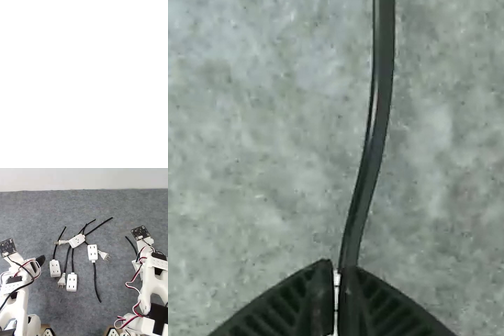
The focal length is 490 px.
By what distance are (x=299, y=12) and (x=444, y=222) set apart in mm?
73

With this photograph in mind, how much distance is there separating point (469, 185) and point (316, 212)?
0.05m

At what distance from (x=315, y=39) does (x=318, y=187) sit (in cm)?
4.1

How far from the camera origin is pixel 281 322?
0.346 ft

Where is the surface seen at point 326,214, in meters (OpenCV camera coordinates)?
(-0.003, 0.014, 0.144)

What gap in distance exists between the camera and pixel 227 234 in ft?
0.47

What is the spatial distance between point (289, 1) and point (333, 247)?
0.228ft

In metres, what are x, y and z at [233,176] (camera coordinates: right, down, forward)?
(-0.028, 0.002, 0.140)

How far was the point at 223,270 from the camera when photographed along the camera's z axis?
5.61 inches

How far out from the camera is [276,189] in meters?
0.14

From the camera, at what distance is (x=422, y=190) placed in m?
0.15

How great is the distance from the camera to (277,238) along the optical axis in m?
0.14

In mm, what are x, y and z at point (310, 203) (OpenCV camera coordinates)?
(-7, 10, 143)

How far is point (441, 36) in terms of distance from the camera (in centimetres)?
14.4

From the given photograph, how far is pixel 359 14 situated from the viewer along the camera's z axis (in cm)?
14.1

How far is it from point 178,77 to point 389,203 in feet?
0.22

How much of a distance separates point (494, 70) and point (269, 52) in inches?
2.58

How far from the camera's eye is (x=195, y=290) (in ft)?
0.47
